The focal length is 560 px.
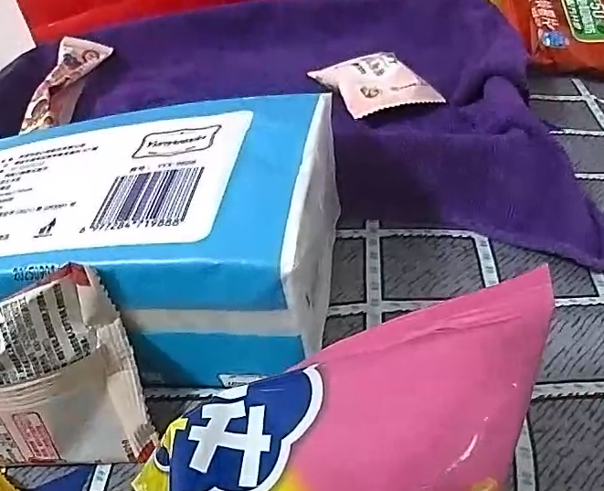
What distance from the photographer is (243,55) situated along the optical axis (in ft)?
1.222

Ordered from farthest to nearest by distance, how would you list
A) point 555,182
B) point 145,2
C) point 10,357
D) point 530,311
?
point 145,2 → point 555,182 → point 10,357 → point 530,311

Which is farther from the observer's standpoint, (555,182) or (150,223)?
(555,182)

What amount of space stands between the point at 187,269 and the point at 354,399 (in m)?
0.067

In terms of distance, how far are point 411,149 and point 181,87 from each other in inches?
7.87

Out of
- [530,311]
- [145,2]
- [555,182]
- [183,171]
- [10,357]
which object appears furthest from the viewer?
[145,2]

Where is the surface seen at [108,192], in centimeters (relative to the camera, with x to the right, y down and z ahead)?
(-5.8, -1.8, 16.6)

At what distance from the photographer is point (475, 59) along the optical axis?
10.89 inches

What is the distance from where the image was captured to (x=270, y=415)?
0.088 meters

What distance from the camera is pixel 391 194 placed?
0.220 m

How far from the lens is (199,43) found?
383mm

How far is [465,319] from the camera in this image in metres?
0.093

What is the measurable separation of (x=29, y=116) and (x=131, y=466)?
0.853 ft

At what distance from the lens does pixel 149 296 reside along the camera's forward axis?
14.9 cm

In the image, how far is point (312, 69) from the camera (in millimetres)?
343

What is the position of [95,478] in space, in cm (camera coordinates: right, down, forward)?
(-6.5, 7.0, 15.6)

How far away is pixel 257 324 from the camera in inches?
5.89

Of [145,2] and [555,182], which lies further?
[145,2]

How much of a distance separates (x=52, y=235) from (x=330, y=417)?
0.363ft

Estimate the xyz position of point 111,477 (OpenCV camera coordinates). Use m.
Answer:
(-0.059, 0.069, 0.155)

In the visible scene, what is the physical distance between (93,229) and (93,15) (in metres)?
0.340

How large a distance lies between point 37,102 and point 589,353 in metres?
0.337
